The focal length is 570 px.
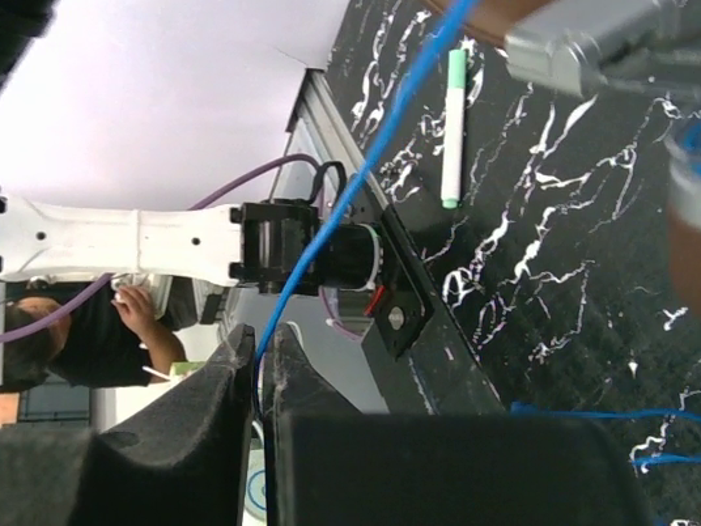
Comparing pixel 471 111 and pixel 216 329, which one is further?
pixel 216 329

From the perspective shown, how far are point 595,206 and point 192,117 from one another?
1.737 ft

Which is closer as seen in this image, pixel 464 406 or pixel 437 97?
pixel 464 406

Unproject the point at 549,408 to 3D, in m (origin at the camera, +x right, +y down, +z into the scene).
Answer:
(0.122, 0.090, 0.363)

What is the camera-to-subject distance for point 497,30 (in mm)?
160

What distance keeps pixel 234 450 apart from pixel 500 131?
37.8cm

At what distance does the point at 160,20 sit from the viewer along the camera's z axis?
2.033 feet

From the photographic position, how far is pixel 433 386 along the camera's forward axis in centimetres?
47.4

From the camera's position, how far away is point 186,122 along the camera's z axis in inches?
28.25

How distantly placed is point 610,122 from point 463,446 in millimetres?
346

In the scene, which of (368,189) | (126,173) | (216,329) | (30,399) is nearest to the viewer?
(368,189)

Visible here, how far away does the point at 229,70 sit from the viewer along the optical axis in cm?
68.9

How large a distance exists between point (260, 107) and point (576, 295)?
20.23 inches

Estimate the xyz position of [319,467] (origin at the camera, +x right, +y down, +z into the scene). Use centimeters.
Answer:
(-0.2, 1.1, 3.2)

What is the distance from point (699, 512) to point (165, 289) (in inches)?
53.26

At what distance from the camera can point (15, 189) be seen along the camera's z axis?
0.698 metres

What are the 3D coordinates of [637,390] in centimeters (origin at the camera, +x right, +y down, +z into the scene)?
(14.9, 6.7, 31.2)

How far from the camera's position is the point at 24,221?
41.1 cm

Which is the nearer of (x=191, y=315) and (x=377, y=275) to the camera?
(x=377, y=275)

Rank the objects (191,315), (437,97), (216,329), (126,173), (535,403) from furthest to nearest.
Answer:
(191,315) → (216,329) → (126,173) → (437,97) → (535,403)

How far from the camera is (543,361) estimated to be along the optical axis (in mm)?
369

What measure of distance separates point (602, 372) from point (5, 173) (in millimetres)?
699

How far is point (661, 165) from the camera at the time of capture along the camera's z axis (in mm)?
309
